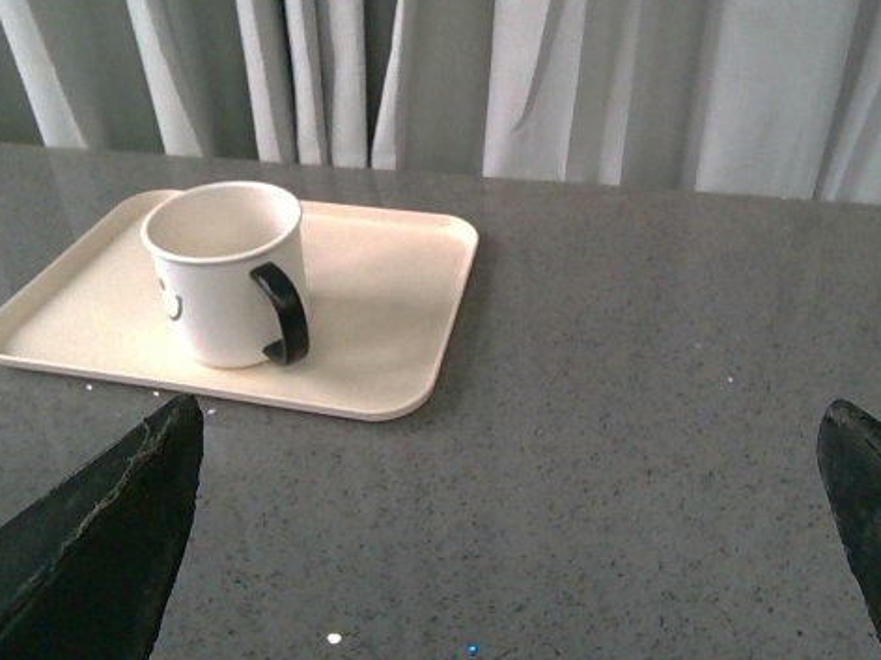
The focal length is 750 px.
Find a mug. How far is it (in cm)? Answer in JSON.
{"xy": [221, 269], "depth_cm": 41.8}
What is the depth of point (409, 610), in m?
0.33
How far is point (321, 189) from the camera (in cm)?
67.9
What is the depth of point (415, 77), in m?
0.65
